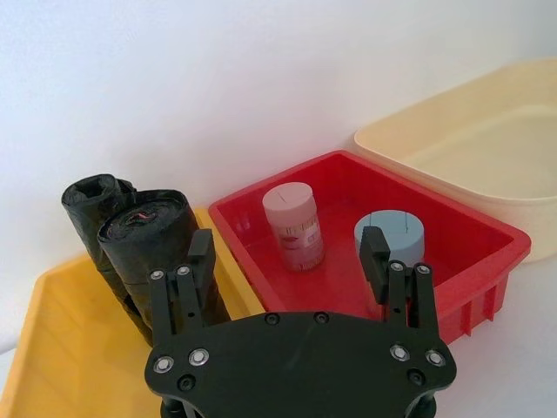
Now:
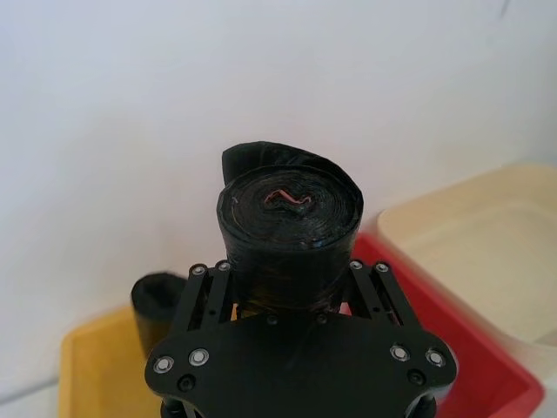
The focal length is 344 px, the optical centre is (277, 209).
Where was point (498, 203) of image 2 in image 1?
[502, 114]
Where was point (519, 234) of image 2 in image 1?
[527, 137]
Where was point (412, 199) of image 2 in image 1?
[394, 114]
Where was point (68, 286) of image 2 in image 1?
[36, 227]
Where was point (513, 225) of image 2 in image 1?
[521, 131]
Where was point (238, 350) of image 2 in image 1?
on the gripper
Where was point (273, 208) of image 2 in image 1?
moved
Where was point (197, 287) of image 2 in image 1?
on the gripper
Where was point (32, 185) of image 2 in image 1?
out of view
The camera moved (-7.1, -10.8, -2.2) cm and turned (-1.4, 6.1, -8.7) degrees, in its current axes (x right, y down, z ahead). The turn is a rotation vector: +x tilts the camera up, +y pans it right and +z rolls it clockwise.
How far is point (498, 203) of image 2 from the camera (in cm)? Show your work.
Same point in image 1: (502, 114)
Lens distortion: small
Corrected for the turn = (502, 114) rotated by (1.4, -6.1, 8.7) degrees = (466, 142)
Parallax in y = 142 - 203 = -61 px
Pixels from centre = 142 - 209 = -67 px
Depth = (focal length * move down - pixels from centre * move ahead) / parallax = (344 * (-10.8) - (-67) * (-2.2)) / (-61) = (-3715.2 - 147.4) / (-61) = -3862.6 / (-61) = 63.3 cm
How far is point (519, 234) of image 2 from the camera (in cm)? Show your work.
Same point in image 1: (527, 137)
Lens distortion: small
Corrected for the turn = (527, 137) rotated by (1.4, -6.1, 8.7) degrees = (484, 167)
Parallax in y = 167 - 234 = -67 px
Pixels from centre = 167 - 209 = -42 px
Depth = (focal length * move down - pixels from centre * move ahead) / parallax = (344 * (-10.8) - (-42) * (-2.2)) / (-67) = (-3715.2 - 92.4) / (-67) = -3807.6 / (-67) = 56.8 cm
